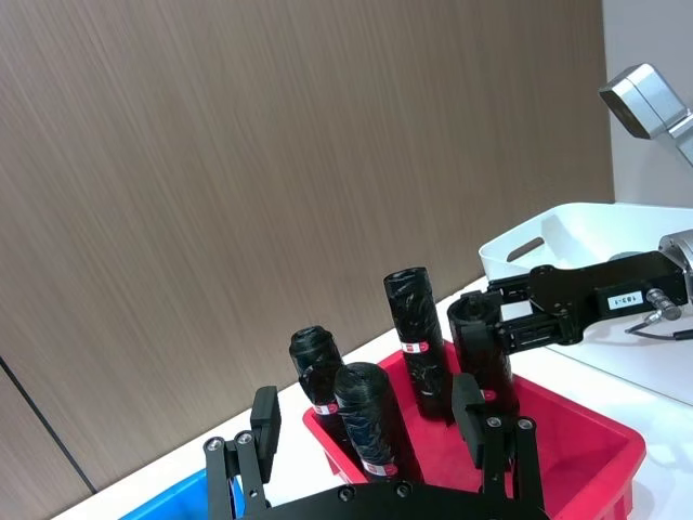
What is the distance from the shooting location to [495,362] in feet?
1.115

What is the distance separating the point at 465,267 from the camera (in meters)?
0.719

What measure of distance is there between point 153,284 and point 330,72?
0.346 meters

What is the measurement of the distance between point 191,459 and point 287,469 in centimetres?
14.2

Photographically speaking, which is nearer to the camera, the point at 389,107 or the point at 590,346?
the point at 590,346

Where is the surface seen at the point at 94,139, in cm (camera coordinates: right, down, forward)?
(-27.1, -12.2, 45.1)

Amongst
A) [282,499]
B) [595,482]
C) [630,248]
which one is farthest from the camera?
[630,248]

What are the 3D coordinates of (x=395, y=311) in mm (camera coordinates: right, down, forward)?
(48, 58, 432)

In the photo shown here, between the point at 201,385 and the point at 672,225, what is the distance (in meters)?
0.621

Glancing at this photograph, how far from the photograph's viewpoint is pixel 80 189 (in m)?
0.453

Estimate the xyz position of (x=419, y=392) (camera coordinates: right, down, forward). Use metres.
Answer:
(0.076, 0.150, 0.459)

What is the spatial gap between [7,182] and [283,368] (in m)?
0.385

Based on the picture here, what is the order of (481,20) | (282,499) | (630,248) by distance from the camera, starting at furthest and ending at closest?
(481,20) → (630,248) → (282,499)

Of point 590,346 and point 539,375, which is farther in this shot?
point 539,375

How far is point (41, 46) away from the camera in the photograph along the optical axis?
41.7 centimetres

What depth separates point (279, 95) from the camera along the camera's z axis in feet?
1.736

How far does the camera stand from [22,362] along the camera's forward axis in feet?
1.494

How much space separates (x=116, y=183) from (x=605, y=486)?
519 mm

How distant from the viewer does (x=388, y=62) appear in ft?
1.915

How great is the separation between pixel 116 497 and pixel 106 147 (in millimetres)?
406

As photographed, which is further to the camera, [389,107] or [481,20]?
[481,20]

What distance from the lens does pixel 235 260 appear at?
0.541 m

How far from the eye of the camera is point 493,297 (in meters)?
0.353
